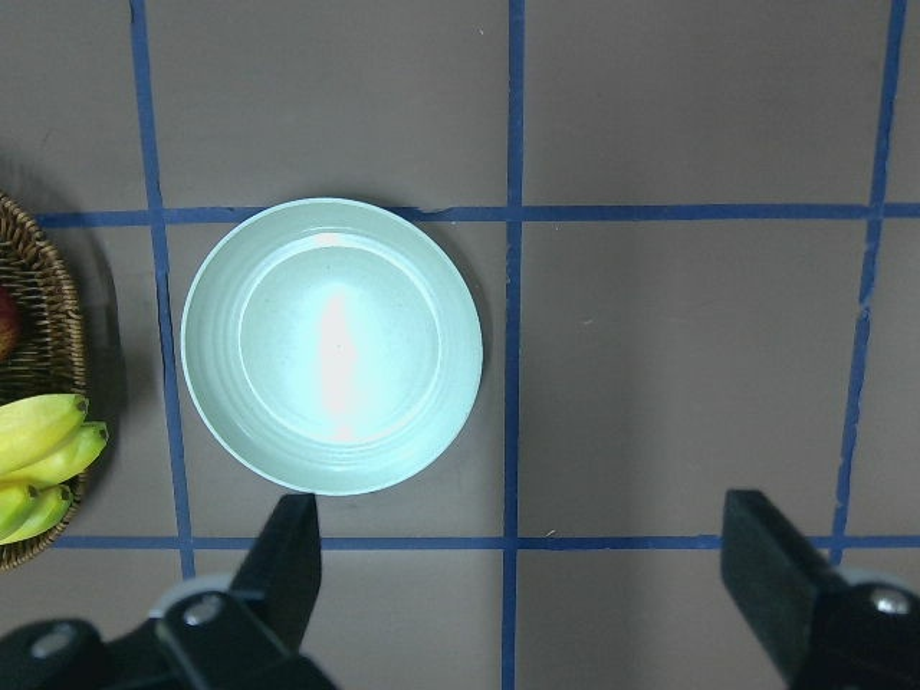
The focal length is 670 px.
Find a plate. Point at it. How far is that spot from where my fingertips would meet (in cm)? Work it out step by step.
Where the fingertips would meet: at (519, 506), depth: about 15.9 cm
Plate: at (334, 337), depth: about 45.2 cm
Forward = object depth - fingertip depth = 45.2 - 15.9 = 29.3 cm
Right of the fingertips: about -10.4 cm
Down from the fingertips: about -4.3 cm
Distance = sqrt(forward^2 + right^2 + down^2) = sqrt(29.3^2 + (-10.4)^2 + (-4.3)^2) = 31.4 cm
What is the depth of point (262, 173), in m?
0.438
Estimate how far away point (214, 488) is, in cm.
48.1
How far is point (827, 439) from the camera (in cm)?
46.8
